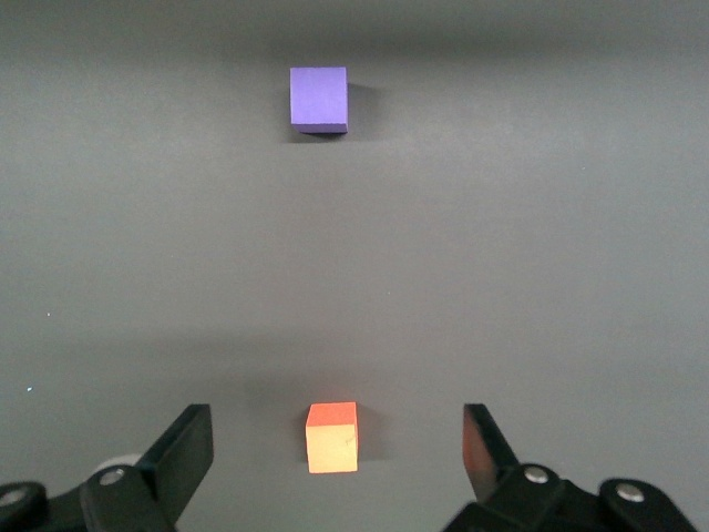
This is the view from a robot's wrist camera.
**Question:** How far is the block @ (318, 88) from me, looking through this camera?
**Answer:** about 0.487 metres

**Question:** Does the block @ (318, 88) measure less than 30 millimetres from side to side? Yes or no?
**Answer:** no

